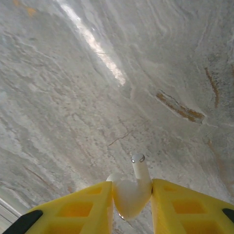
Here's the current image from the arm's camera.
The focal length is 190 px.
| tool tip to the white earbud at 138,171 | 13 mm |
